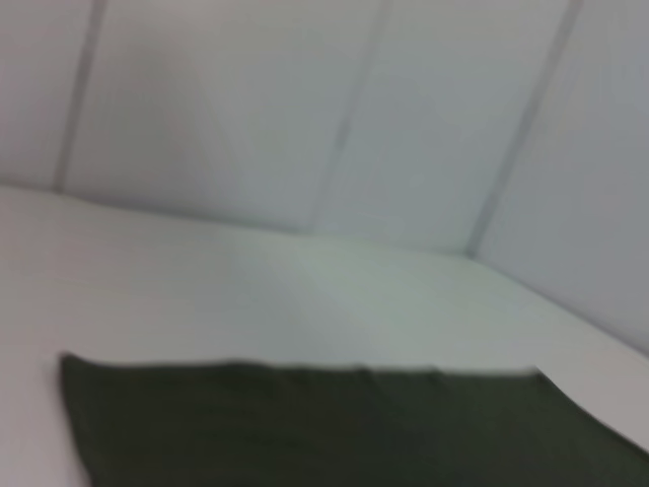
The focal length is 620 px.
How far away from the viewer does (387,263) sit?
1.012 m

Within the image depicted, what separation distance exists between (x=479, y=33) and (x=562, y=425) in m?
0.670

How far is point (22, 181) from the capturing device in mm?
808

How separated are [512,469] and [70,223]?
22.03 inches

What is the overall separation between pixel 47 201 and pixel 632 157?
0.883 meters

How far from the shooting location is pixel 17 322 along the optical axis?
492mm

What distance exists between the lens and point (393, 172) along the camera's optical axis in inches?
41.04

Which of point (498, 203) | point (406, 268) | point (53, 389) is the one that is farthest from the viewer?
point (498, 203)

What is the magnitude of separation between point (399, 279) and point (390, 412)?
423 mm

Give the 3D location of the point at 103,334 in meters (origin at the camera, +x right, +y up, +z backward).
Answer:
(-0.176, -0.072, -0.512)

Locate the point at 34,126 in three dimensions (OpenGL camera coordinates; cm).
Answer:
(-35.7, 15.3, -78.8)

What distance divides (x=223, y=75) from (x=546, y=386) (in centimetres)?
57.3

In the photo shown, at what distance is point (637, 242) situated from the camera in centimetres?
97.5

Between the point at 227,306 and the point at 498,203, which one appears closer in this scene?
the point at 227,306

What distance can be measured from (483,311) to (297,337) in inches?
15.20

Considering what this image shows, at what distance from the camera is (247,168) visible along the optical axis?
922 millimetres

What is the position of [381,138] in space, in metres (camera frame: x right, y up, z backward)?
(0.104, 0.177, -1.005)

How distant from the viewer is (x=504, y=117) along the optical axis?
3.677 ft

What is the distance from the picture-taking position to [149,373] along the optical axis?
47.4 cm

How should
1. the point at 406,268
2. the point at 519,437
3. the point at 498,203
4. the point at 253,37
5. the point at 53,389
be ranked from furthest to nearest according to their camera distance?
the point at 498,203, the point at 406,268, the point at 253,37, the point at 519,437, the point at 53,389

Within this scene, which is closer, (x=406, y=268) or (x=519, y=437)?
(x=519, y=437)

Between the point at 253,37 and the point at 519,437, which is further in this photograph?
the point at 253,37

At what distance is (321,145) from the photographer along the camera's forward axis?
958mm
